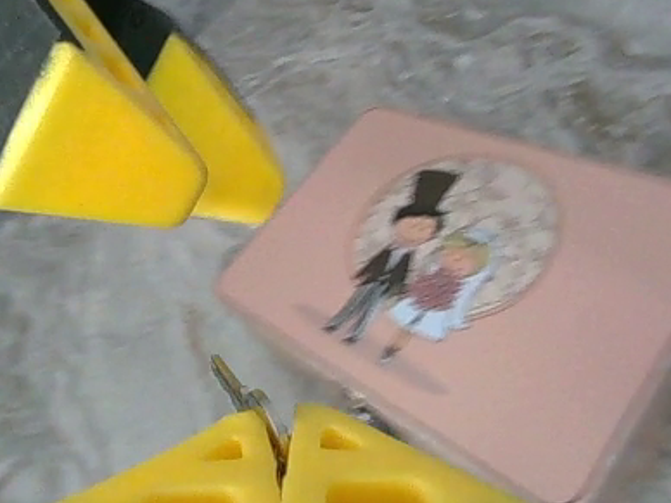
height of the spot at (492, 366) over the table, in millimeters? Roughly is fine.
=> 86
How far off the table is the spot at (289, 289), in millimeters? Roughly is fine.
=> 85
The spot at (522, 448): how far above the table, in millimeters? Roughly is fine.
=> 85
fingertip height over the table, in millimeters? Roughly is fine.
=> 302
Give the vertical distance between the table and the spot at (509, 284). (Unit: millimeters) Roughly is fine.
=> 86
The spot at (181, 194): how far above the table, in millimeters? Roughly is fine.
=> 305
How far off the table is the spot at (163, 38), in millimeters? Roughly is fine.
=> 298
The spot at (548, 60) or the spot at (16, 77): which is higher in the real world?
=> spot at (16, 77)
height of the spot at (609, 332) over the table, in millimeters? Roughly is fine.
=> 86
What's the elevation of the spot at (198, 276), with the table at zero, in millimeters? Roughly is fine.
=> 0
